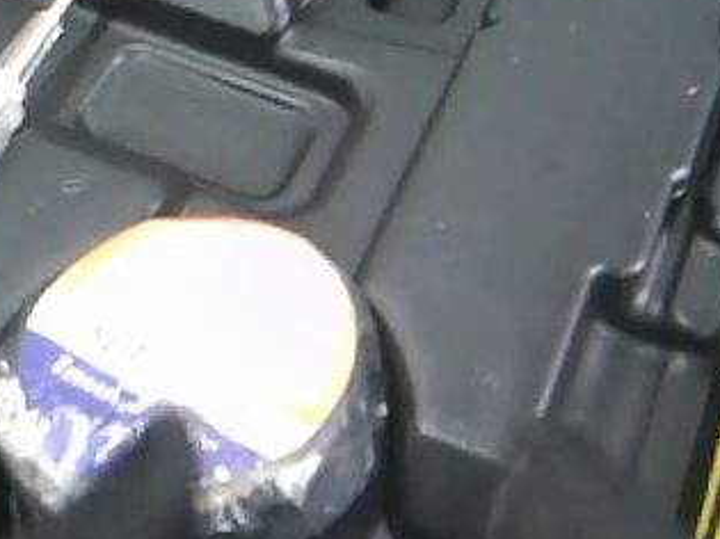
Which lies at the greater depth: the tape roll seen at x=190, y=361 or the surface at x=232, y=135? Answer in a sentence. When the tape roll seen at x=190, y=361 and the surface at x=232, y=135 are compared by camera distance, the farther is the surface at x=232, y=135.
Between the surface at x=581, y=537 and the surface at x=478, y=179, which is at greater depth? Answer in a sentence. Between the surface at x=581, y=537 and the surface at x=478, y=179, the more distant from the lens is the surface at x=478, y=179.
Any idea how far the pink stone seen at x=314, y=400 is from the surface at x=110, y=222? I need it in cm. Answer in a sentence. This image doesn't seem to have a pink stone in it.
